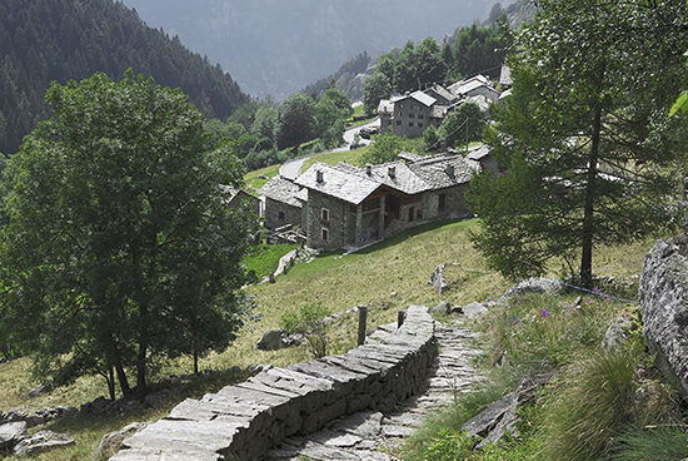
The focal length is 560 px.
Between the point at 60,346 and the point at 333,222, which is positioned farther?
the point at 333,222

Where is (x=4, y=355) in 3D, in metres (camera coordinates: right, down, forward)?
(-24.78, 9.08, 40.32)

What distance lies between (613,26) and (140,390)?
1527 centimetres

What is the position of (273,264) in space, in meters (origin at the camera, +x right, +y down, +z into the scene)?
(-6.72, 3.28, 53.02)

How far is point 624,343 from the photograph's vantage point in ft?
20.7

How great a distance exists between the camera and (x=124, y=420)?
13.4 metres

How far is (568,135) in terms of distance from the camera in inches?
661

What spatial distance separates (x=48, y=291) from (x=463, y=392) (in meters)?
12.1

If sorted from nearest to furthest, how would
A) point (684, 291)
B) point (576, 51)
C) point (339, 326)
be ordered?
point (684, 291)
point (576, 51)
point (339, 326)

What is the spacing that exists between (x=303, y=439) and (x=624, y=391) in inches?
140

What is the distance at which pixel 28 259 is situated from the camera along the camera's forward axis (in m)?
15.2

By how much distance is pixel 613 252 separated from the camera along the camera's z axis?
24.5 metres

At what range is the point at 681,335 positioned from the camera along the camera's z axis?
17.3 ft

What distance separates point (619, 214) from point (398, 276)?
1963 centimetres

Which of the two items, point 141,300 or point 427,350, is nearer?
point 427,350

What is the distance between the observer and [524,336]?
8988mm

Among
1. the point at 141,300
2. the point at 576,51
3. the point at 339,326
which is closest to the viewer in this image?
the point at 576,51

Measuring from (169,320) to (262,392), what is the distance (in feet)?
33.9

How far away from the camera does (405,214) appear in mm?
52587

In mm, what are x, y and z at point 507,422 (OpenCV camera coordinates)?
(1842, 2169, 6313)

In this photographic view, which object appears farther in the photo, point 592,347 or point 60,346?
point 60,346

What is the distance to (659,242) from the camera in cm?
649

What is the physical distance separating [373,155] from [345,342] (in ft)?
187
